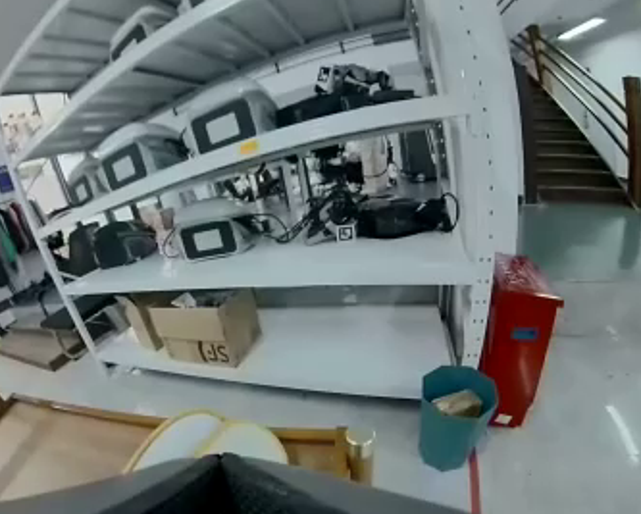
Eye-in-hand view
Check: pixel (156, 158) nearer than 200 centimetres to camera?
yes
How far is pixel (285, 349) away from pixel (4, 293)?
about 4.19 metres
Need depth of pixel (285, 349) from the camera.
about 1.25 metres
